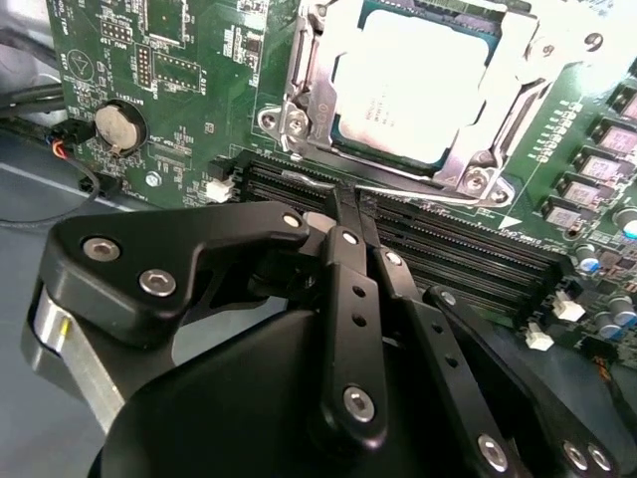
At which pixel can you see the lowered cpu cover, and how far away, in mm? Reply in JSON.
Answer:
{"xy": [311, 75], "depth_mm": 136}

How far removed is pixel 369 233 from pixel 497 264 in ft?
0.23

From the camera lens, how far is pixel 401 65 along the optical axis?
12.6cm

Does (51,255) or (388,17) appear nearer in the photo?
(51,255)

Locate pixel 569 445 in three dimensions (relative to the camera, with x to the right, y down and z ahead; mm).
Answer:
(50, 41, 77)

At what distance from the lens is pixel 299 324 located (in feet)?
0.28

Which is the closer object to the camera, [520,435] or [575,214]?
[520,435]

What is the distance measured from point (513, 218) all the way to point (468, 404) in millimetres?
103

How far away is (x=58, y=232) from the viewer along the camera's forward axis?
7.0cm

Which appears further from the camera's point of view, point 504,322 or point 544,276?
point 504,322

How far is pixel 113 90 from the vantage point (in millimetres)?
167

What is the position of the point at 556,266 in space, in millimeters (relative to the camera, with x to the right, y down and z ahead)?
(95, 12, 155)

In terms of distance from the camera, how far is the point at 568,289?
0.500ft

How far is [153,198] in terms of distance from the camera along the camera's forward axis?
0.20 metres

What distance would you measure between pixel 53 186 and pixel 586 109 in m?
0.23

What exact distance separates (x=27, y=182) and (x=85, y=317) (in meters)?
0.17

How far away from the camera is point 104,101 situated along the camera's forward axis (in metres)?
0.17

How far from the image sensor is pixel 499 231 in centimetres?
15.9

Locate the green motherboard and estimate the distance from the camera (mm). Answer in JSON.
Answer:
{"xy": [199, 61], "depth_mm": 150}
